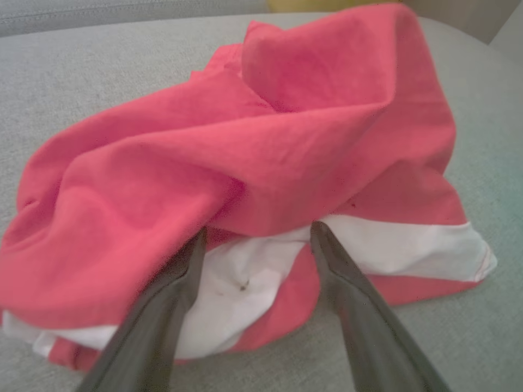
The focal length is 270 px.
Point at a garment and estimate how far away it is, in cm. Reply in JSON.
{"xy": [235, 158], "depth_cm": 7.7}
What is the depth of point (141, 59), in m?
0.230
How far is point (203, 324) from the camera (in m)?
0.094
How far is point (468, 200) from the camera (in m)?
0.201
